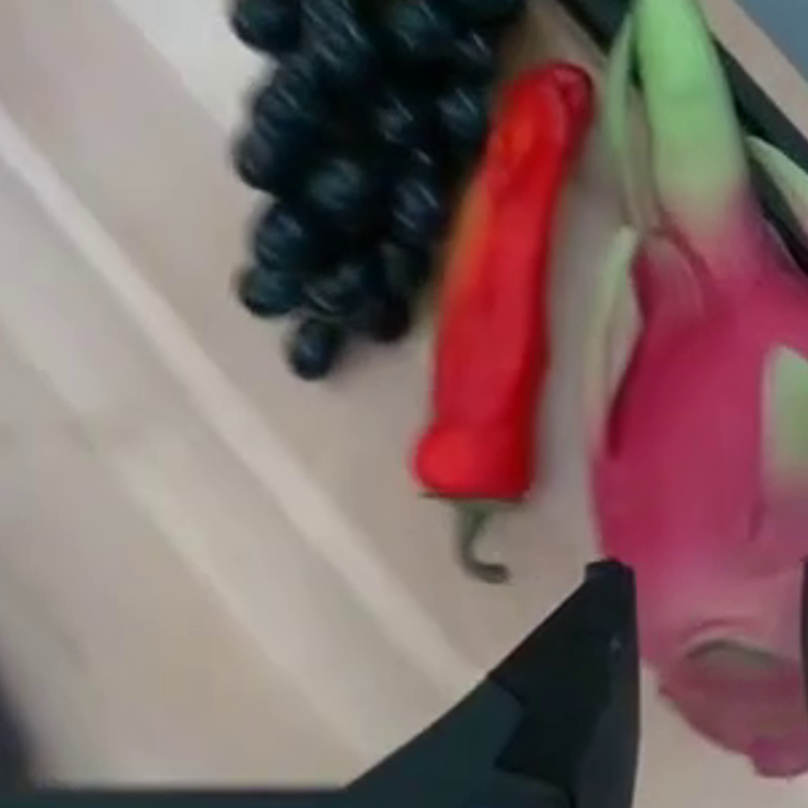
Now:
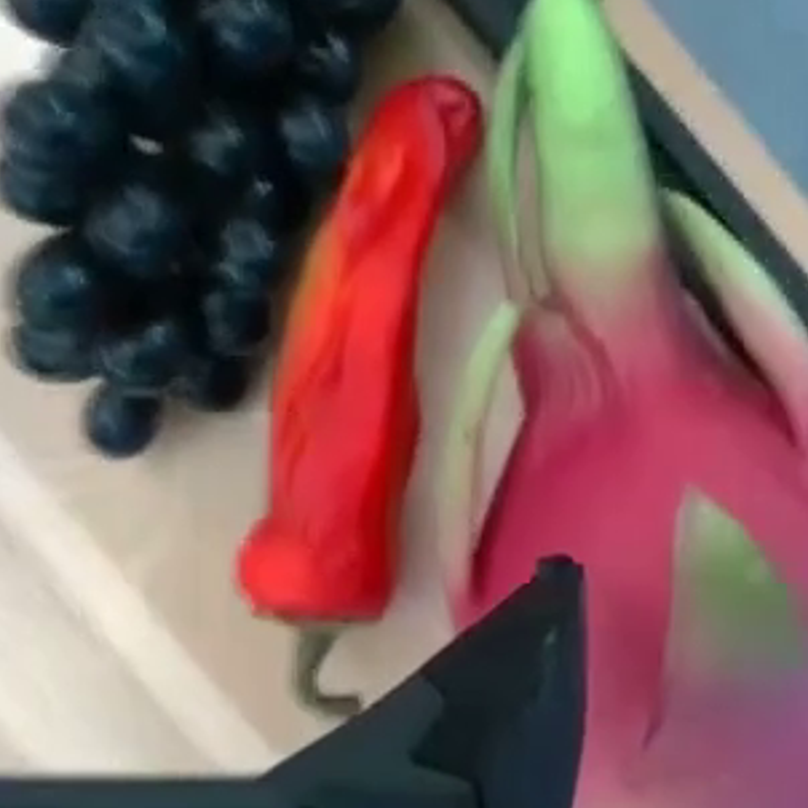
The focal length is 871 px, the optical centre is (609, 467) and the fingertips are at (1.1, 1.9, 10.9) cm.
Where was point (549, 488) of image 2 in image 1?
[664, 369]
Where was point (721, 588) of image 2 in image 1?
[800, 411]
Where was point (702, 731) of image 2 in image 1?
[794, 521]
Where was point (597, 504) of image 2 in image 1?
[702, 377]
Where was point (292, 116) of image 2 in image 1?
[447, 97]
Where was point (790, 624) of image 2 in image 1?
out of view
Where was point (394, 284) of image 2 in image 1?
[531, 231]
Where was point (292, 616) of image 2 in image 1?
[454, 496]
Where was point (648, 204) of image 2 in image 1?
[735, 146]
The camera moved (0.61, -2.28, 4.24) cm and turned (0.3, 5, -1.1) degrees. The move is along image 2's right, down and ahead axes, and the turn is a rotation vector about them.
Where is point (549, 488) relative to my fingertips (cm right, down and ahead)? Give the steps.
In image 1: (664, 369)
Lens distortion: small
Without the rotation = (664, 369) rotated by (-0.3, -5, 1.1) degrees = (590, 374)
Parallax in y = 374 − 488 = -114 px
Pixels from centre = 374 − 467 = -93 px
Depth = (focal length × move down − pixels from centre × move ahead) / parallax = (871 × (-2.28) − (-93) × 4.24) / (-114) = (-1985.88 − (-394.32)) / (-114) = -1591.56 / (-114) = 14.0 cm
Right of the camera = (x − centre x) × depth / focal length = (549 − 609) × 14.0 / 871 = -1.0 cm
Down from the camera = (y − centre y) × depth / focal length = (488 − 467) × 14.0 / 871 = 0.3 cm
Offset = (right, down, depth) − fingertips = (-1.0, 0.3, 14.0) − (1.1, 1.9, 10.9) = (-2.1, -1.6, 3.1) cm
Between the fingers? no
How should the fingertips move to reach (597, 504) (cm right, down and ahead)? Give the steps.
In image 1: (702, 377)
Lens distortion: small
Without the rotation = (702, 377) rotated by (-0.3, -5, 1.1) degrees = (627, 383)
Parallax in y = 383 − 504 = -121 px
Pixels from centre = 383 − 467 = -84 px
Depth = (focal length × move down − pixels from centre × move ahead) / parallax = (871 × (-2.28) − (-84) × 4.24) / (-121) = (-1985.88 − (-356.16)) / (-121) = -1629.72 / (-121) = 13.5 cm
Right of the camera = (x − centre x) × depth / focal length = (597 − 609) × 13.5 / 871 = -0.2 cm
Down from the camera = (y − centre y) × depth / focal length = (504 − 467) × 13.5 / 871 = 0.6 cm
Offset = (right, down, depth) − fingertips = (-0.2, 0.6, 13.5) − (1.1, 1.9, 10.9) = (-1.3, -1.3, 2.6) cm
Between the fingers? no
